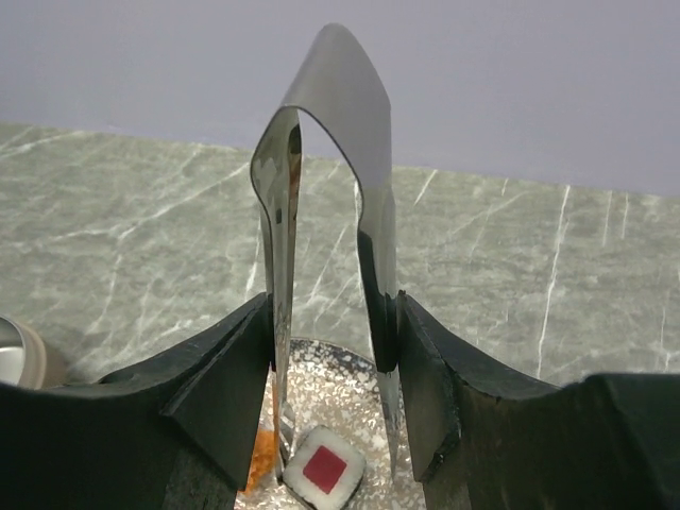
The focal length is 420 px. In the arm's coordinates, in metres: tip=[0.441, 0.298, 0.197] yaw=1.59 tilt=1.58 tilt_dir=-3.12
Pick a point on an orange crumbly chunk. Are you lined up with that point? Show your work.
Orange crumbly chunk: at (266, 445)
Going straight down, the gripper lands at: (343, 436)
Gap right in the picture ≈ -0.049 m
Gap up in the picture ≈ -0.007 m
Picture right, in the arm's axes = (cos(yaw), sin(yaw)) = (cos(1.59), sin(1.59)) = (-0.019, 1.000)
Picture up, in the arm's axes = (-sin(yaw), cos(yaw)) = (-1.000, -0.019)
Move = gap right × picture right + gap up × picture up = -0.049 × (-0.019, 1.000) + (-0.007) × (-1.000, -0.019) = (0.008, -0.049) m
Goal = tip + move = (0.441, 0.298) + (0.008, -0.049) = (0.449, 0.249) m
Length of the move = √(0.008² + (-0.049)²) = 0.050 m
Lined up (within 0.02 m)? 0.050 ≥ 0.02, so no
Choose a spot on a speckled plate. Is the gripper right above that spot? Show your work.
Speckled plate: at (332, 381)
Going straight down, the gripper lands at: (343, 436)
Gap right in the picture ≈ -0.010 m
Gap up in the picture ≈ 0.044 m
Picture right, in the arm's axes = (cos(yaw), sin(yaw)) = (cos(1.59), sin(1.59)) = (-0.019, 1.000)
Picture up, in the arm's axes = (-sin(yaw), cos(yaw)) = (-1.000, -0.019)
Move = gap right × picture right + gap up × picture up = -0.010 × (-0.019, 1.000) + 0.044 × (-1.000, -0.019) = (-0.044, -0.011) m
Goal = tip + move = (0.441, 0.298) + (-0.044, -0.011) = (0.397, 0.287) m
Length of the move = √((-0.044)² + (-0.011)²) = 0.045 m
Lined up (within 0.02 m)? 0.045 ≥ 0.02, so no
